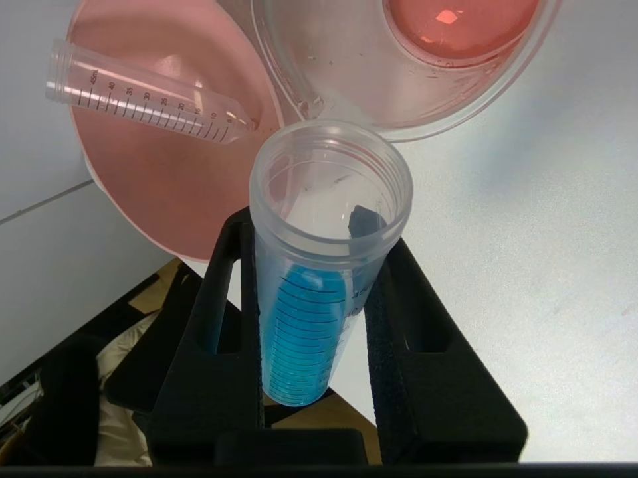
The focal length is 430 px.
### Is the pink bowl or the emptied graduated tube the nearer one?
The emptied graduated tube, by the look of it.

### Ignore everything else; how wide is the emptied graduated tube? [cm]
It's about 2.7 centimeters across.

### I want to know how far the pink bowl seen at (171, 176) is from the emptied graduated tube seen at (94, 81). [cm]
Around 8.5 centimeters.

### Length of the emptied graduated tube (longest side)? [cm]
Roughly 11.0 centimeters at its longest.

